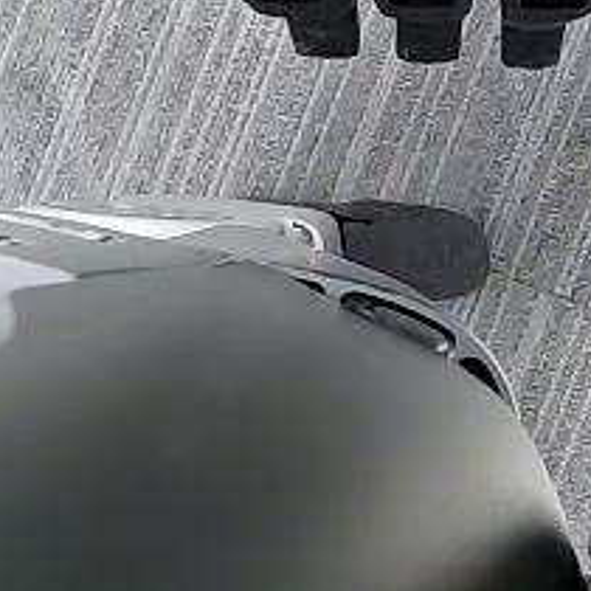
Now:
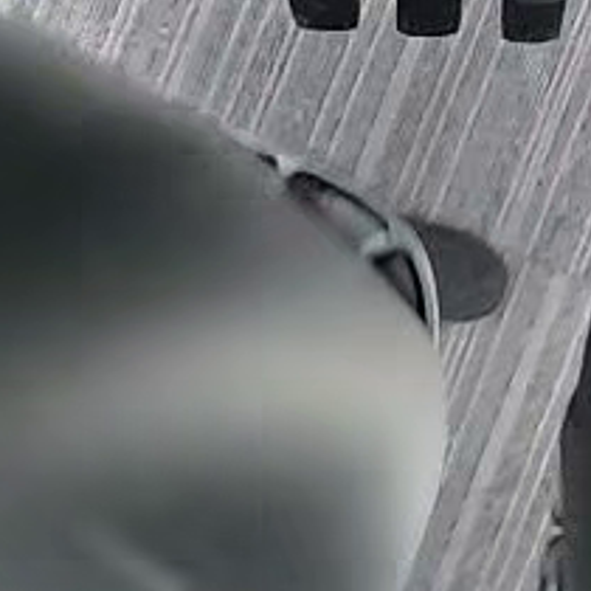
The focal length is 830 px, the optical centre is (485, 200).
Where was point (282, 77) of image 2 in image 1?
[259, 95]
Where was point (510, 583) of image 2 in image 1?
out of view
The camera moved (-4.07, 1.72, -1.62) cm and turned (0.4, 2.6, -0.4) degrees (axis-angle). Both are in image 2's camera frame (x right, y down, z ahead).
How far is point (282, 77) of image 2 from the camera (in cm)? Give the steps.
Match in image 1: (259, 95)
Lens distortion: small
With the camera's turn undone = (259, 95) rotated by (-0.4, -2.6, 0.4) degrees = (219, 98)
Disparity in x = 219 - 282 = -63 px
Pixels from centre = 219 - 485 = -266 px
Depth = (focal length * move right - pixels from centre * move ahead) / disparity = (830 * (-4.07) - (-266) * (-1.62)) / (-63) = (-3378.1 - 430.92) / (-63) = -3809.02 / (-63) = 60.5 cm
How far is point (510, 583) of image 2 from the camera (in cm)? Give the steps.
Match in image 1: out of view, so can't triangulate
Depth by eye: about 64.2 cm
